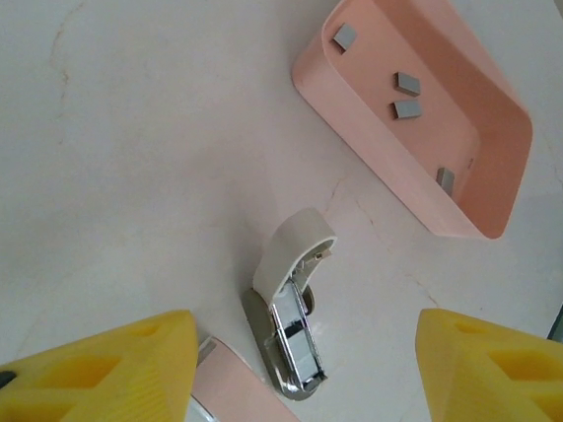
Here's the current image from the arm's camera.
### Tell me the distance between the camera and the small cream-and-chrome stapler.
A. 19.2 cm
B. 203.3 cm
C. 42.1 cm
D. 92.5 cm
A.

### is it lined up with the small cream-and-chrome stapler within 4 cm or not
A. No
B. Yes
A.

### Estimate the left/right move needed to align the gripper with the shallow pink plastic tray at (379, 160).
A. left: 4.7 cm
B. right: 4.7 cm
B.

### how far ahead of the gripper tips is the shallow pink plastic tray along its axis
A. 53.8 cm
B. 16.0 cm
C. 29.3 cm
B.

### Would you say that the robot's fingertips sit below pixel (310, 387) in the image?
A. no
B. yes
A.

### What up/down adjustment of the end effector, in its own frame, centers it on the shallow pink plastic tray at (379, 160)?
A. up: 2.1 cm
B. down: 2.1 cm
B.

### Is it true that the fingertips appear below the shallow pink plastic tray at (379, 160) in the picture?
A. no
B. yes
B.

